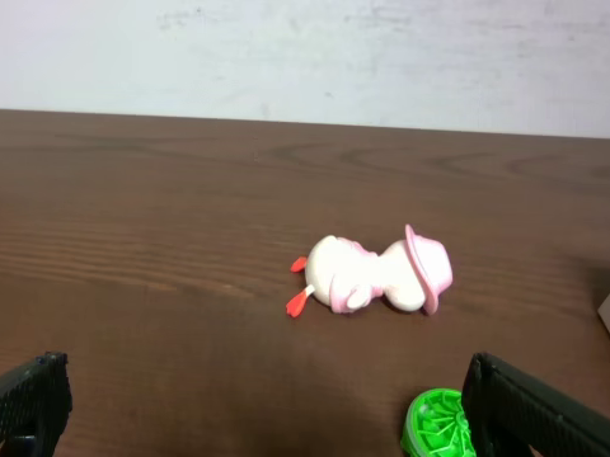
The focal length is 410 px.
Quick question: does the green round toy located at [437, 429] need to move left to line up with the motionless gripper? Return a boolean.
true
In the camera frame, which vertical direction should the end effector take to move toward the green round toy located at [437, 429]: up or down?
down
To widen the gripper's gap from the pink duck toy located at [352, 274], is a move to the left or to the right needed?
left
Regarding the picture, is the green round toy located at [437, 429] down or up from the pink duck toy located at [352, 274]?
down
